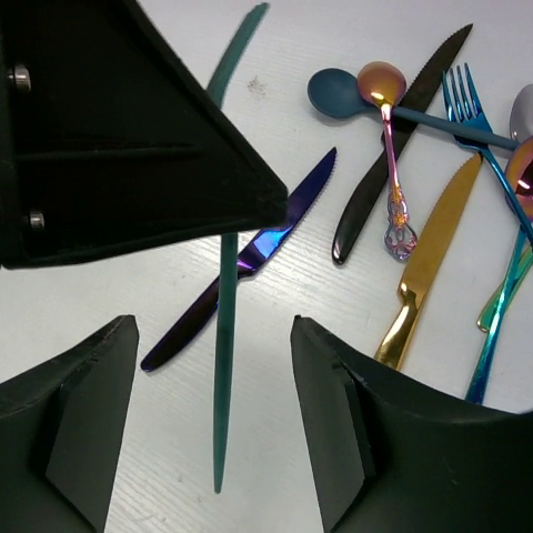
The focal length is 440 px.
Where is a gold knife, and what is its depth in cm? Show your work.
Pixel: (429, 254)
Edge pixels: (412, 252), (441, 263)
Span in the image = √((441 − 412)² + (263 − 252)²) = 31 px
Physical span ≈ 1.9 cm
Distance = focal length × physical span / span in the image = 440 × 1.9 / 31 = 27.0 cm
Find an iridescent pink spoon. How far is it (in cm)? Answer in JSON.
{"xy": [382, 82], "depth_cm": 32.0}
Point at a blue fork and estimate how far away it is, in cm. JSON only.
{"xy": [465, 111], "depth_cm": 30.6}
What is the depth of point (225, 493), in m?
0.274
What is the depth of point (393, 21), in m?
0.346
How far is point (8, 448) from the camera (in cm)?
6.2
